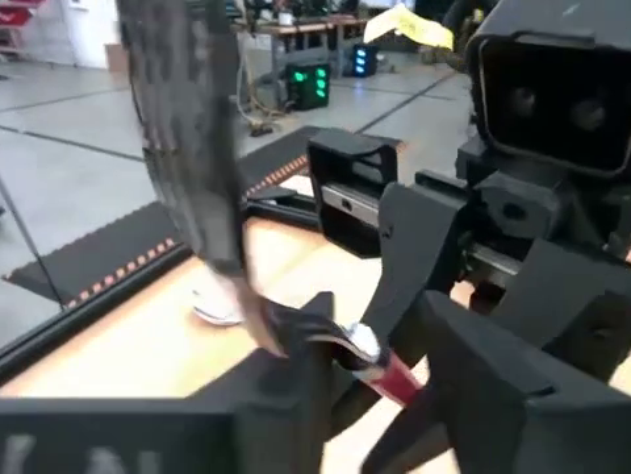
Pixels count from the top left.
Looking at point x=99, y=26 and point x=25, y=266, the camera sits closer to point x=25, y=266.
The camera is separated from point x=258, y=125 by 4.2 m.
The camera is separated from point x=300, y=254 by 0.6 m.
The camera depth at point x=335, y=28 is 5.5 m.
Behind point x=395, y=324, at a greater camera distance, sits point x=352, y=116, by 4.4 m.
In the real scene, point x=335, y=28 and point x=300, y=254 are separated by 5.6 m, point to point.
